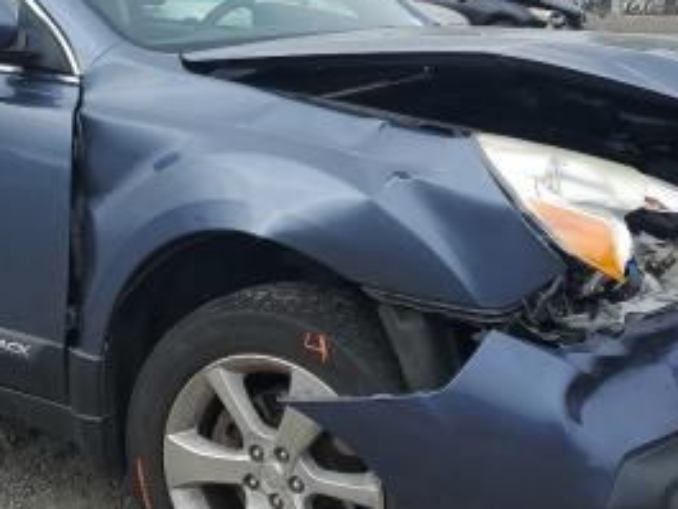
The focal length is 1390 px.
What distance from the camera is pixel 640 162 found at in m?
3.01

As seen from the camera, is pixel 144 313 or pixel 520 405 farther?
pixel 144 313

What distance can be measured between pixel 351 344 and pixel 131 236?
0.56 m

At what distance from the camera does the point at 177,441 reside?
3.00m

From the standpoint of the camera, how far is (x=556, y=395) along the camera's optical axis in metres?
2.56

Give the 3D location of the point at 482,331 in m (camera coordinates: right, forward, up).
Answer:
(0.26, 2.67, -0.14)

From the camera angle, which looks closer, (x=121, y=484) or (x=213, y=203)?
(x=213, y=203)

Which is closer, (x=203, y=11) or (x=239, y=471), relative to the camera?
(x=239, y=471)

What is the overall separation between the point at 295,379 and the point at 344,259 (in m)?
0.27

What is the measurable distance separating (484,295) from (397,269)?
7.0 inches

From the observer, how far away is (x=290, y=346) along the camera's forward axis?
2807mm

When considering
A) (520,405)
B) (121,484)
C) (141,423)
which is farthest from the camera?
(121,484)

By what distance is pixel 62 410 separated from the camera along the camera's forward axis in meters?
3.21

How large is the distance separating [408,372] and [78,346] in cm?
83

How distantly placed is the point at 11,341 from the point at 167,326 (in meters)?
0.37

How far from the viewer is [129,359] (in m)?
3.18

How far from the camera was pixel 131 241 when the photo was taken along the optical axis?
2.99 metres

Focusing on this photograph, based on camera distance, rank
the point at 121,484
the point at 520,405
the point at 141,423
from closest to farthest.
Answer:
1. the point at 520,405
2. the point at 141,423
3. the point at 121,484

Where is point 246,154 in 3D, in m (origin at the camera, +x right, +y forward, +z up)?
(-0.19, 2.89, 0.21)

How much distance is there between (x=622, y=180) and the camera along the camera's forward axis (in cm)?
275

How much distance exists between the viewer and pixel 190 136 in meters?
2.96

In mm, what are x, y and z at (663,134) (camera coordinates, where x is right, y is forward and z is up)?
(667, 3021, 248)

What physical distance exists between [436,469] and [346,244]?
1.51 feet
